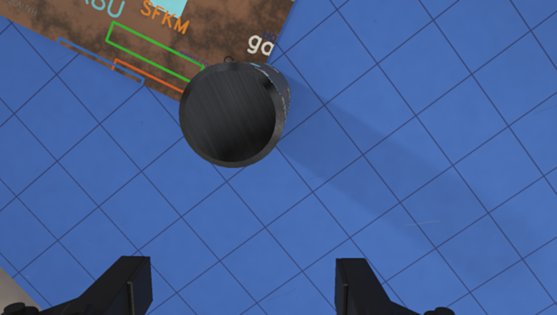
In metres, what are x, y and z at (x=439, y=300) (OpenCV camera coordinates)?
(0.140, 0.124, 0.368)

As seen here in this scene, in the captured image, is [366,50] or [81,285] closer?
[366,50]

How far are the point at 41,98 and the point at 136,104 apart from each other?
8.0cm

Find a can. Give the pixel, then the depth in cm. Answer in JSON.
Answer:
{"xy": [234, 112], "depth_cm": 20.6}

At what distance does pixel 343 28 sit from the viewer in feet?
1.063

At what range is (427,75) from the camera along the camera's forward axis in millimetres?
328

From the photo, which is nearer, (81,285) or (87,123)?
(87,123)

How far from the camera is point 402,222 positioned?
0.355 meters

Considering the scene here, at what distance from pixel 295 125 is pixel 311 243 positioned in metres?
0.103

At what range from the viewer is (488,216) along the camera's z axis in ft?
1.148

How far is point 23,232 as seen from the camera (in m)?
0.376

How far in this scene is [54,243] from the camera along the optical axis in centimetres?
37.6

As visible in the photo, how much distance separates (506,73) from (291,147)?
175mm

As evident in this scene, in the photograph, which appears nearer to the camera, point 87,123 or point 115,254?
point 87,123

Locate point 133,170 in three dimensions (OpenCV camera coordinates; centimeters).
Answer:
(-12.2, 1.1, 35.8)

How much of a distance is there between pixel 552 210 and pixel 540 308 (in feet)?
0.292

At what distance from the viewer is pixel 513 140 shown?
335 millimetres

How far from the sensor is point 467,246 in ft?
1.169
